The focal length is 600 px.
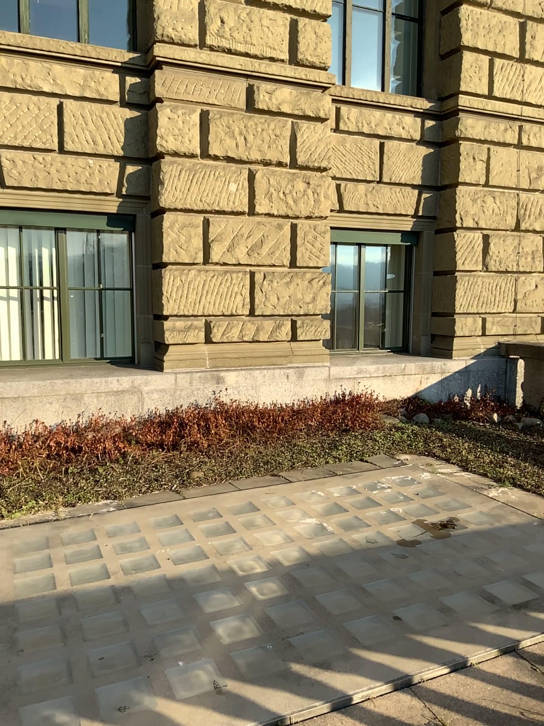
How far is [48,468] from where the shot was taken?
4445 millimetres

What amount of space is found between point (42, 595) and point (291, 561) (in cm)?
118

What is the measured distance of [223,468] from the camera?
15.3ft

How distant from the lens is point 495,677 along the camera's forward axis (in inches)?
84.7

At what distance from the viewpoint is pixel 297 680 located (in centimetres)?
211

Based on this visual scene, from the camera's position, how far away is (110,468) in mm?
4562

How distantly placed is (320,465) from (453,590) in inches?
80.8

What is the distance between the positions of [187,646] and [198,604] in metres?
0.31

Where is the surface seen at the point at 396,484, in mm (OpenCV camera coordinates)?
(875, 903, 4180)

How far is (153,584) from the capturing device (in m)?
2.82

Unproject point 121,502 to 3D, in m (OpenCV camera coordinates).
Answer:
(-0.98, 0.97, 3.96)

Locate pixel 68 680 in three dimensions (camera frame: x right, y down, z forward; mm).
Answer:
(-719, 1153, 2129)

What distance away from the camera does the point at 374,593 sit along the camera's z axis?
2.70 m

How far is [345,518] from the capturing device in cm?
355

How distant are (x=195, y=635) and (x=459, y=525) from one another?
1.77 m

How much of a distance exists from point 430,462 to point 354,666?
2.76 metres

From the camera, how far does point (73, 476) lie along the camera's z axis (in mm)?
4352
